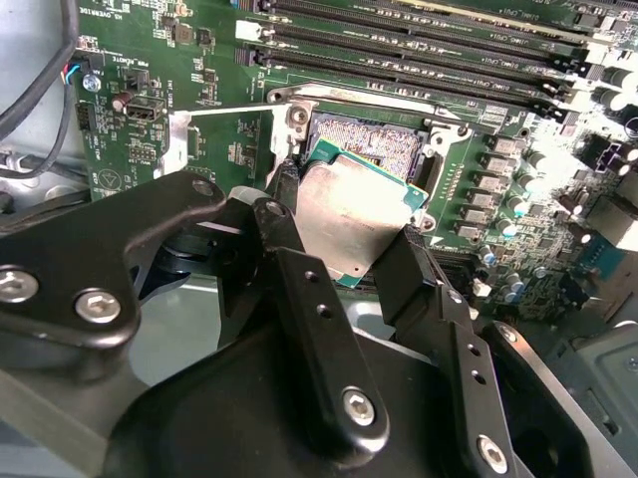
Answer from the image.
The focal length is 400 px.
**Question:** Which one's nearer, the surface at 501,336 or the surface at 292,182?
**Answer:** the surface at 501,336

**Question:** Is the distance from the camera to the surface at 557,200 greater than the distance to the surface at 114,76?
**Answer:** yes

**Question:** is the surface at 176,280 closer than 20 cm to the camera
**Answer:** yes

